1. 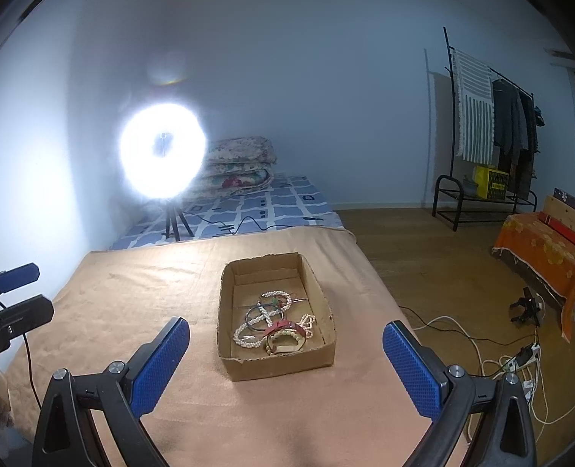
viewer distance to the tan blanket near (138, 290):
1.7 feet
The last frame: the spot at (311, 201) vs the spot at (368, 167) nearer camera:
the spot at (311, 201)
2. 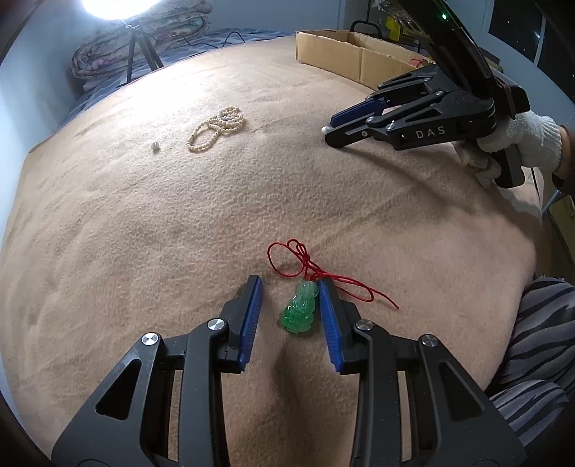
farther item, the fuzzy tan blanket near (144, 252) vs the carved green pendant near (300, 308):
the fuzzy tan blanket
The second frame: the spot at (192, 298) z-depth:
0.4 feet
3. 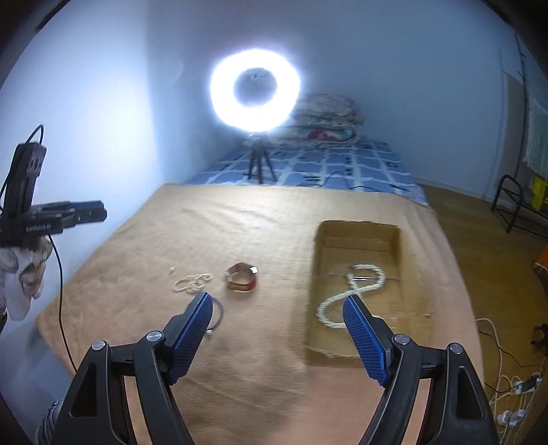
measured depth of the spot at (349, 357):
0.6 feet
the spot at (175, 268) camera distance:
1.4 feet
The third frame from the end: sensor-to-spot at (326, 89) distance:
5.1 feet
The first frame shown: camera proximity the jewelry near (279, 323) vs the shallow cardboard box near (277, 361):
the shallow cardboard box
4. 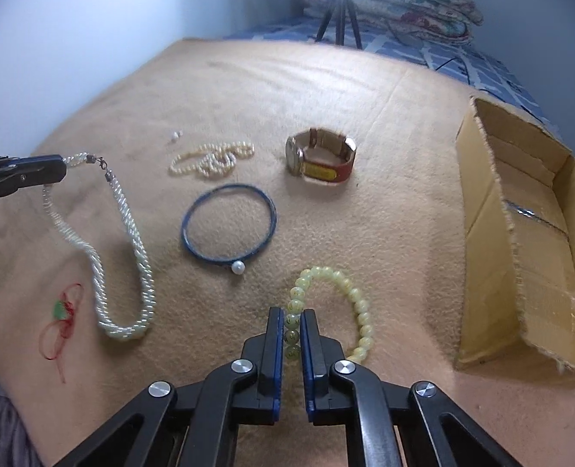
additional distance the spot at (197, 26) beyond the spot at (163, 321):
1.3 feet
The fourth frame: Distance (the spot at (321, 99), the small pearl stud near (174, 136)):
0.6 feet
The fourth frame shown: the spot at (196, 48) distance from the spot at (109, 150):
1.3 feet
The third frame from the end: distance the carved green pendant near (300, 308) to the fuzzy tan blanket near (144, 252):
0.4 feet
